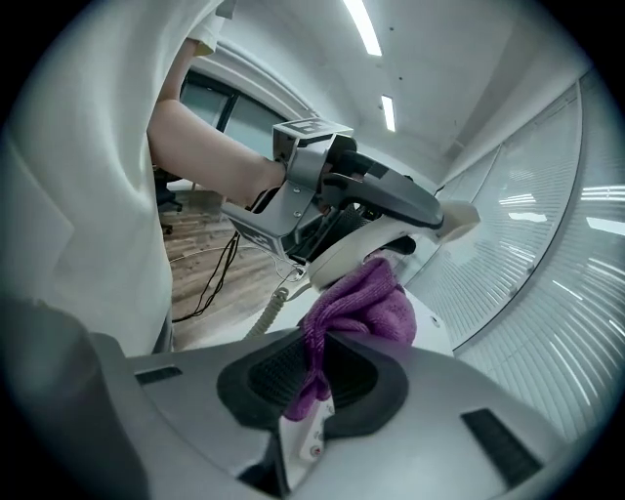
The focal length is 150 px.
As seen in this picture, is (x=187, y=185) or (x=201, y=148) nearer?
(x=201, y=148)

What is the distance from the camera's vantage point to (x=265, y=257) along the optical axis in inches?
62.53

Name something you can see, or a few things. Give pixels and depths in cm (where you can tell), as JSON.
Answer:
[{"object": "cloth", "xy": [363, 303], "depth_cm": 9.9}, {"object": "handset", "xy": [376, 244], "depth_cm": 11.7}, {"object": "coiled cord", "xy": [264, 318]}]

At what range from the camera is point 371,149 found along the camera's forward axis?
144.43 inches

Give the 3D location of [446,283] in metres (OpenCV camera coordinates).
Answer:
(0.858, 0.206, 0.757)

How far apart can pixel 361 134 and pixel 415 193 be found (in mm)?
5200

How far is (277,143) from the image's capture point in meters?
0.14

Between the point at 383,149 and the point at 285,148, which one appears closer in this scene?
the point at 285,148

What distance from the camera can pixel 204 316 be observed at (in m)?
0.77

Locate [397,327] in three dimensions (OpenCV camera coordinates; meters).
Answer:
(0.062, 0.056, 0.094)

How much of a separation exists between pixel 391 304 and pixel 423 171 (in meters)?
4.75

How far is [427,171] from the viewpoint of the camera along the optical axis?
310.2 cm

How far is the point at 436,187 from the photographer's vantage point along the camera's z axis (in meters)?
3.09

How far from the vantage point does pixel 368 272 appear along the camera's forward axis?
0.341 feet

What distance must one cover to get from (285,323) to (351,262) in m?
0.18

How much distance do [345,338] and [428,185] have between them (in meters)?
4.71

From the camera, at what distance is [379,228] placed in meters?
0.12

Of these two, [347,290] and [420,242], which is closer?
[347,290]
